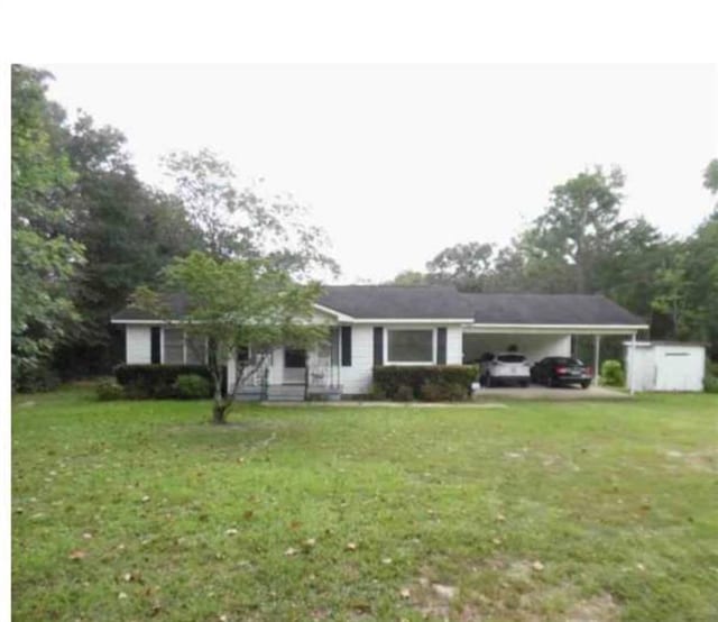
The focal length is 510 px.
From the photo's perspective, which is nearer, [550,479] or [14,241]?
[14,241]

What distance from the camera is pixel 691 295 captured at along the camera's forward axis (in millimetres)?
23906

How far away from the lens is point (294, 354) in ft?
49.8

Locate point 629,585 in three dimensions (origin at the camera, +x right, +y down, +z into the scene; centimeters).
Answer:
(174, 177, 326)

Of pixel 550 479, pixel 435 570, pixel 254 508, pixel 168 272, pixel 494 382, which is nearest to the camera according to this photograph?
pixel 435 570

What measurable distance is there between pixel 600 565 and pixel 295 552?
7.04 ft

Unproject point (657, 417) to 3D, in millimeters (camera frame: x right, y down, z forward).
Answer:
(6638, 2354, 11227)

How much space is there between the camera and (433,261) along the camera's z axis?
151 ft

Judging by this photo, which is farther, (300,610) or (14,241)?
(14,241)

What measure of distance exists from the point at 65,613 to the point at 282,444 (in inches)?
197

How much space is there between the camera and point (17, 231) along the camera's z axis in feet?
12.3

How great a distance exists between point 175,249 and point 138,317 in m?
7.43

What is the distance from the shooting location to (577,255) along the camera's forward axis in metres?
34.5

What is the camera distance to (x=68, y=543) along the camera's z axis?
3.79 m

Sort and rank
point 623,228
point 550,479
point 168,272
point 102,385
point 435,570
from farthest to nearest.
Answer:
point 623,228 → point 102,385 → point 168,272 → point 550,479 → point 435,570

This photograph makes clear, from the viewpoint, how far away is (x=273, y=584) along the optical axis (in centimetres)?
319

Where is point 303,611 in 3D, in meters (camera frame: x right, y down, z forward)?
(-0.32, 1.72, 2.90)

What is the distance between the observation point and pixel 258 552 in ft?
11.9

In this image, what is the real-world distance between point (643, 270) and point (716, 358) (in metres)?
6.16

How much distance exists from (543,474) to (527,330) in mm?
11501

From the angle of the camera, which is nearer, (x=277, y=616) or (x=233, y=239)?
(x=277, y=616)

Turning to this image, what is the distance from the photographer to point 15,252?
3695mm

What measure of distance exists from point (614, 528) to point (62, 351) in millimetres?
20563
